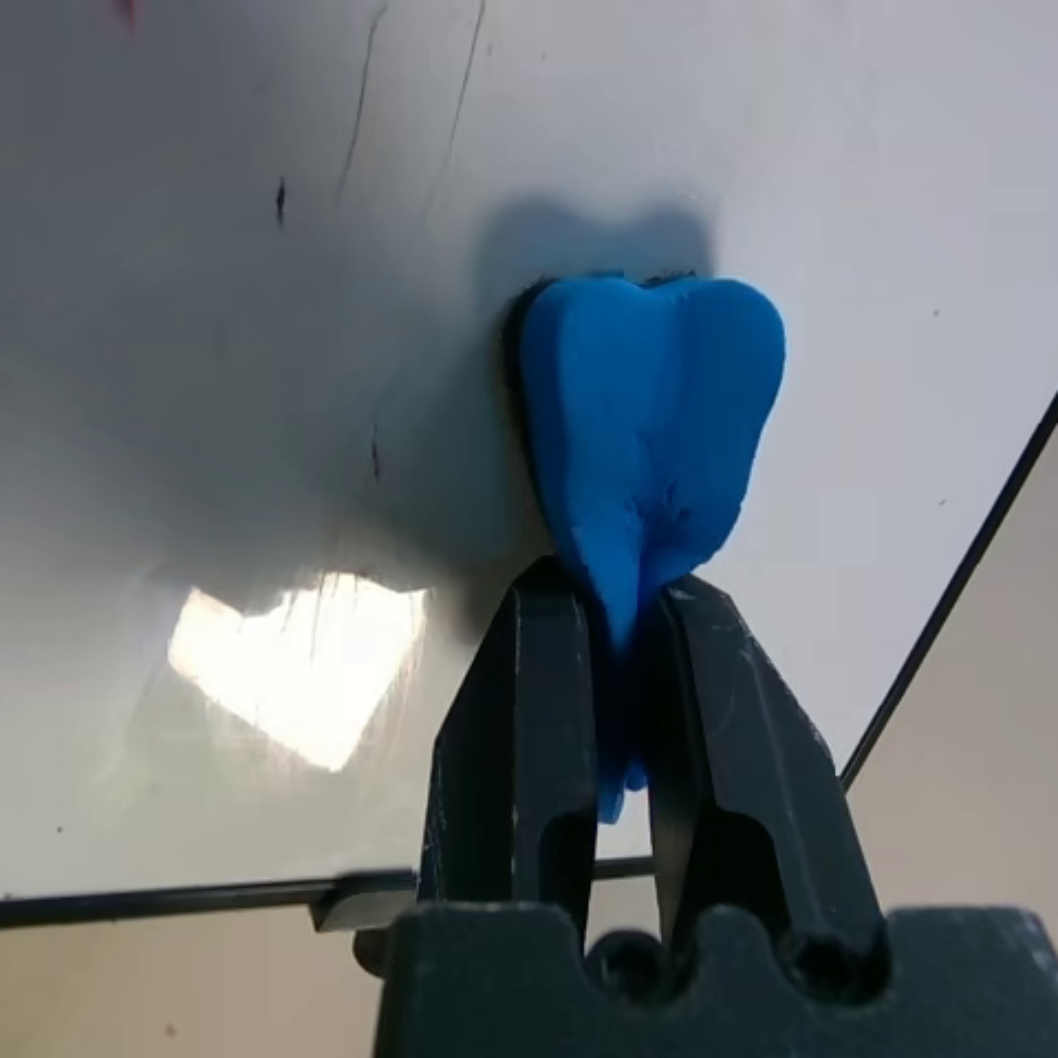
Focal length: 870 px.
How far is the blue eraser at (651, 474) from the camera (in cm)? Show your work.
True span ≈ 4.0 cm
Edge pixels: (651, 287), (651, 600)
Apparent span = 600 − 287 = 313 px
Depth = focal length × true span ÷ apparent span = 870 × 4.0 ÷ 313 = 11.1 cm
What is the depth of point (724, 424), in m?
0.114
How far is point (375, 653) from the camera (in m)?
0.135
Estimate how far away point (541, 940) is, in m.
0.062
